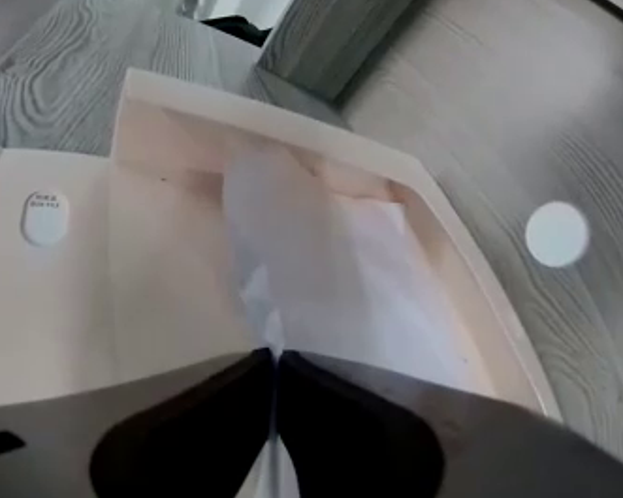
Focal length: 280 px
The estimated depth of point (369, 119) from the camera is 13.6 inches.
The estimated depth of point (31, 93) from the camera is 4.3 inches.
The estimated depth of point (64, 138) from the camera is 4.5 inches.
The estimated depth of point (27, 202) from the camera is 3.5 inches.
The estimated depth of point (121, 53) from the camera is 6.8 inches.
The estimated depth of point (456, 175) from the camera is 10.3 inches.
